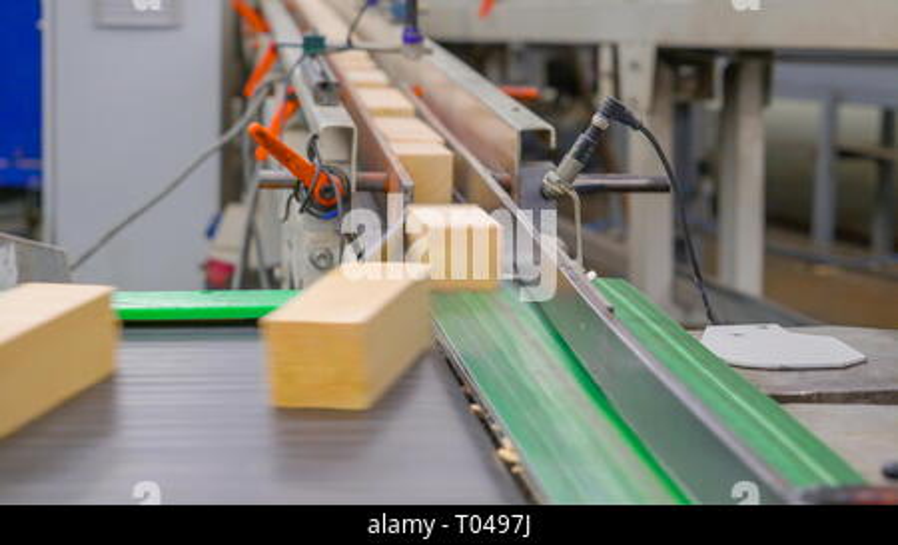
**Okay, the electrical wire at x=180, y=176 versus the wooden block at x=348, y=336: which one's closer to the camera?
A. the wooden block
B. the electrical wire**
A

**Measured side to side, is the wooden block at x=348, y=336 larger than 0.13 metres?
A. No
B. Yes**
A

